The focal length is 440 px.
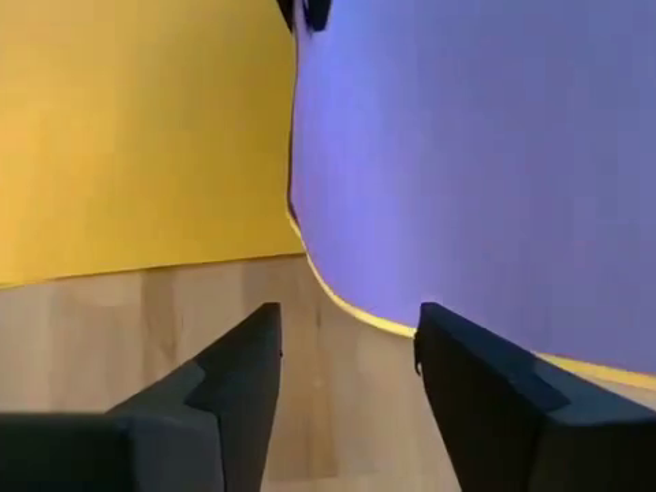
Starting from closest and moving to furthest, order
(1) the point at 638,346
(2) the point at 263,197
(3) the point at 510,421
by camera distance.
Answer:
(3) the point at 510,421 → (1) the point at 638,346 → (2) the point at 263,197

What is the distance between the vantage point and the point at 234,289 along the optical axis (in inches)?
6.51

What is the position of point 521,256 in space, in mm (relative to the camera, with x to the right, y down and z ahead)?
(61, 3, 141)

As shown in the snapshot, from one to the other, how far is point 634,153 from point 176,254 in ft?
0.54

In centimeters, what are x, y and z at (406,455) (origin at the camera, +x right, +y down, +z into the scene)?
(2.4, 6.5, 13.8)

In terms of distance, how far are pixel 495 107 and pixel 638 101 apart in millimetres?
43

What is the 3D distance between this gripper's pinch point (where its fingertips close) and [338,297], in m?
0.04

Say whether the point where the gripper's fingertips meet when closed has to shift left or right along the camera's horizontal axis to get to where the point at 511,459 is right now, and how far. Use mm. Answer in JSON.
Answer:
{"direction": "right", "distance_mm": 21}

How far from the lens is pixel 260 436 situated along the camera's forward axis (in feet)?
0.26

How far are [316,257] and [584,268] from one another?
84 millimetres

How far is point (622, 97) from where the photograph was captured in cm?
14.7

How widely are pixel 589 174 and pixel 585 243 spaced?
23 mm

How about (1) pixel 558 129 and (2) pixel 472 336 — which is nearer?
(2) pixel 472 336

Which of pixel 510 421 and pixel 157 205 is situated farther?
pixel 157 205

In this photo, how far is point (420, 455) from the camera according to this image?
13.7cm

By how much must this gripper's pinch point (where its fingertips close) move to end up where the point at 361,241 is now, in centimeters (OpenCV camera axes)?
(0.5, -2.1, 4.5)

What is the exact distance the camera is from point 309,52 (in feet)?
0.54

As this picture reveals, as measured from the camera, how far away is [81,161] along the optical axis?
19.8 centimetres

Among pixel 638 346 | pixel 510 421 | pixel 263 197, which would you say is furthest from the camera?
pixel 263 197

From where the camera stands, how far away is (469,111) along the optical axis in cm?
15.7

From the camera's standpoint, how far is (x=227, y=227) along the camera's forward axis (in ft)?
0.57

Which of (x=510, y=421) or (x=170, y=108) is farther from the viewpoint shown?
(x=170, y=108)

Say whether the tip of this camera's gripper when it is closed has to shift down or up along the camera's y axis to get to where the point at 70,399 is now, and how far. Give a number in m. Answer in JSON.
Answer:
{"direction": "down", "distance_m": 0.042}

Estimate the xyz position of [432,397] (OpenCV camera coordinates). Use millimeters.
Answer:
(22, 32, 96)

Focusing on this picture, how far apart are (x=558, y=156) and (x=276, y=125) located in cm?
10.3

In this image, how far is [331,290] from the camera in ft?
0.50

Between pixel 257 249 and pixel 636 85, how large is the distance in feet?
0.46
